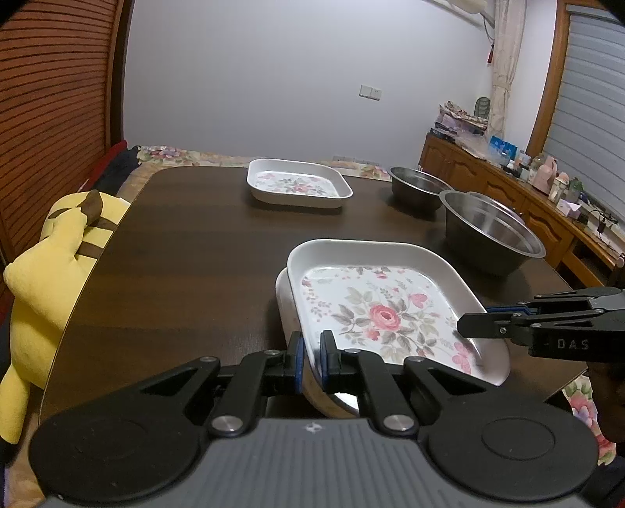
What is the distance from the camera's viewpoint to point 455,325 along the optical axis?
8.59 inches

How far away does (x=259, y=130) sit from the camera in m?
1.927

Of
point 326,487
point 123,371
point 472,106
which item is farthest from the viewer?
point 472,106

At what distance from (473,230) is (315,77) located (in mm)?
1986

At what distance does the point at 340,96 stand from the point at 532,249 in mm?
1996

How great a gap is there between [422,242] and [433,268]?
0.130 metres

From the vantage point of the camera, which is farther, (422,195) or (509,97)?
(509,97)

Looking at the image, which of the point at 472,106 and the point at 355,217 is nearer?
the point at 355,217

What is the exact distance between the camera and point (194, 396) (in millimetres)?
71

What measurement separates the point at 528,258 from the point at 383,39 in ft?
7.116

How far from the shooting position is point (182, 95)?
5.329 feet

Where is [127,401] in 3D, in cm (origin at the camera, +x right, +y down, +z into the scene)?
(-4.9, 3.4, 6.0)

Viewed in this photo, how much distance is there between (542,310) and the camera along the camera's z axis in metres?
0.186

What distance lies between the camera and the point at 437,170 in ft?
6.695

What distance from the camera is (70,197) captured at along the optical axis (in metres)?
0.397

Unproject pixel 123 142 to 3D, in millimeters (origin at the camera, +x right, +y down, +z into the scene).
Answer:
(-822, -564, 960)

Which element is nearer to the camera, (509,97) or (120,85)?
(120,85)

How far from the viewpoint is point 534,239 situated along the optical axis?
336 mm

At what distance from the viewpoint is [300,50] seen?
158.9cm

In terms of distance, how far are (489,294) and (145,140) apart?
2316 millimetres

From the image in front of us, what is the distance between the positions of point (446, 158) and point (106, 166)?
2.140 meters

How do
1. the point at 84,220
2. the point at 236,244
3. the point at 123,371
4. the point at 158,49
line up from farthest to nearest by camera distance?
the point at 158,49 > the point at 84,220 > the point at 236,244 > the point at 123,371

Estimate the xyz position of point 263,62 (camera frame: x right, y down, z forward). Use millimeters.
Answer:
(-350, -1456, 1603)
